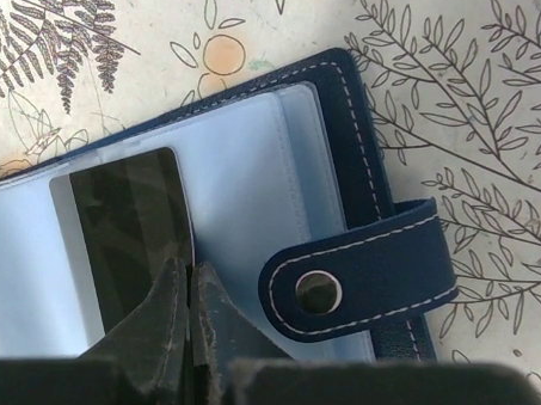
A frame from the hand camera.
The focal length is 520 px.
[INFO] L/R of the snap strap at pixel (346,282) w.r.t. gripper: right
